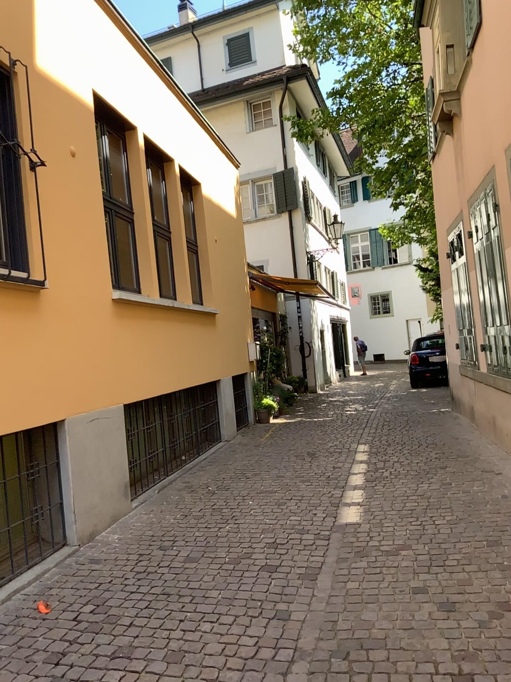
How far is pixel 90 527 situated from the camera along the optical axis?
473 centimetres

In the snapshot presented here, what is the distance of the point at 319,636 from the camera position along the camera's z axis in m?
2.89

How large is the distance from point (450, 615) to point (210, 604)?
1.34 meters

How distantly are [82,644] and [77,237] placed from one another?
3.26 meters

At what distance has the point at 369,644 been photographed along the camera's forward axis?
2.76 m

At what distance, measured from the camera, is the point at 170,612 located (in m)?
3.27

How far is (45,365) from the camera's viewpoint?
14.1 feet

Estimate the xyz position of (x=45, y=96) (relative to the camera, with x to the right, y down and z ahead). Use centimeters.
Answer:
(-176, -202, 472)

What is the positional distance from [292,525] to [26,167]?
11.5 feet

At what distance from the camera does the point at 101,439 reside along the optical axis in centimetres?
498

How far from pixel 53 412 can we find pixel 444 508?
3.18m

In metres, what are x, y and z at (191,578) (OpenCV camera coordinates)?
(-0.43, 1.57, 3.73)

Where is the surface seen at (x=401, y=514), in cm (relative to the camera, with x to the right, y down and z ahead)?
(118, 142, 460)

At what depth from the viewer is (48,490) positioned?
4.43 meters

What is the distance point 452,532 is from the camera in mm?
4055

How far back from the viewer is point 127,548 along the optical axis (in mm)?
4332
